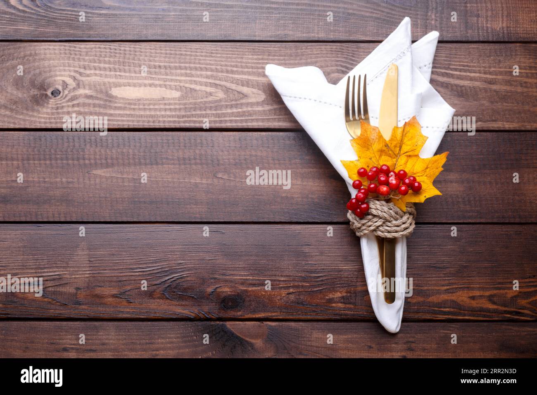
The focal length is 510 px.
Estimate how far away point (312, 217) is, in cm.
46.6
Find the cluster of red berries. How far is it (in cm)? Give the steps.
Pixel: (383, 187)
Opposite edges: (347, 203), (413, 175)
Apparent size = √((413 − 347)² + (203 − 175)²) = 72 px
Physical size ≈ 6.0 cm
Depth = focal length × physical size ÷ apparent size = 510 × 6.0 ÷ 72 = 42.5 cm
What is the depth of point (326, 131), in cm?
45.4
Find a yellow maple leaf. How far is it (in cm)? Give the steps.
Pixel: (397, 158)
Opposite edges: (352, 139), (435, 177)
Apparent size = √((435 − 352)² + (177 − 139)²) = 91 px
Physical size ≈ 7.7 cm
Depth = focal length × physical size ÷ apparent size = 510 × 7.7 ÷ 91 = 43.2 cm
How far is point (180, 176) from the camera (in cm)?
46.9
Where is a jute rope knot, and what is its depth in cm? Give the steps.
Pixel: (384, 220)
Opposite edges: (350, 221), (415, 219)
Apparent size = √((415 − 350)² + (221 − 219)²) = 65 px
Physical size ≈ 5.5 cm
Depth = focal length × physical size ÷ apparent size = 510 × 5.5 ÷ 65 = 43.2 cm
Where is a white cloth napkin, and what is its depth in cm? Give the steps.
Pixel: (336, 138)
Opposite edges: (366, 58), (390, 331)
Apparent size = √((390 − 366)² + (331 − 58)²) = 274 px
Physical size ≈ 24.3 cm
Depth = focal length × physical size ÷ apparent size = 510 × 24.3 ÷ 274 = 45.2 cm
